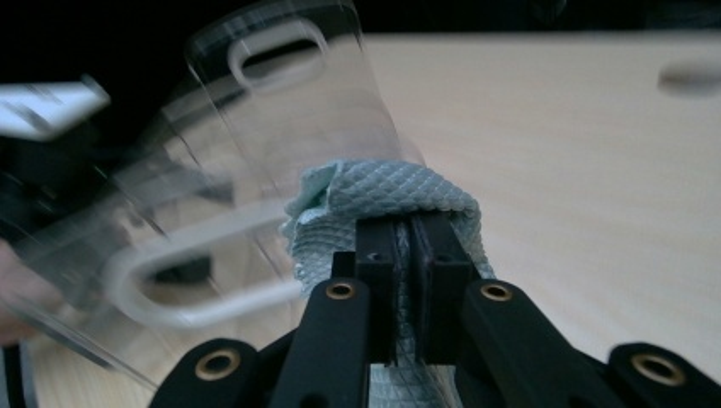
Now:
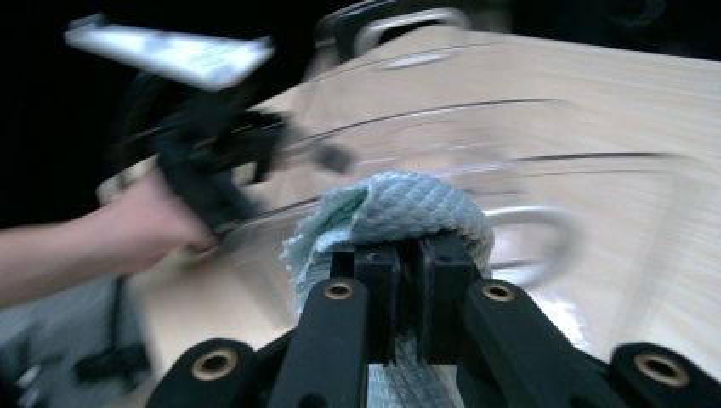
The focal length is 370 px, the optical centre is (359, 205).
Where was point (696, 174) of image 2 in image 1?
[563, 154]
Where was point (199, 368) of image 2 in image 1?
on the gripper
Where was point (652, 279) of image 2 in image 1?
[521, 260]
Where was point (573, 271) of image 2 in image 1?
hidden
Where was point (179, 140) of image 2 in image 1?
[24, 198]
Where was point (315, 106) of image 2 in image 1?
[230, 140]
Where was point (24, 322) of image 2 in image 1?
out of view
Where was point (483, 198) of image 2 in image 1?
hidden
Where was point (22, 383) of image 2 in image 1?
out of view
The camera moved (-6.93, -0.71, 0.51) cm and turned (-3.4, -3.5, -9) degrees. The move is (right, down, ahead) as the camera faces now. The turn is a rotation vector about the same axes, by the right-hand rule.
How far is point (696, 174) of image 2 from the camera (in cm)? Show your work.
Match in image 1: (563, 154)
Lens distortion: small
With the camera's turn undone = (563, 154) rotated by (3.4, 3.5, 9) degrees = (603, 165)
Disparity in x = 603 - 696 = -93 px
Pixels from centre = 603 - 359 = 244 px
Depth = (focal length * move right - pixels from centre * move ahead) / disparity = (370 * (-6.93) - 244 * 0.51) / (-93) = (-2564.1 - 124.44) / (-93) = -2688.54 / (-93) = 28.9 cm
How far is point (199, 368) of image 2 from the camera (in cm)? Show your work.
Match in image 1: it moves with the camera, so can't triangulate
Depth by eye: about 5.5 cm
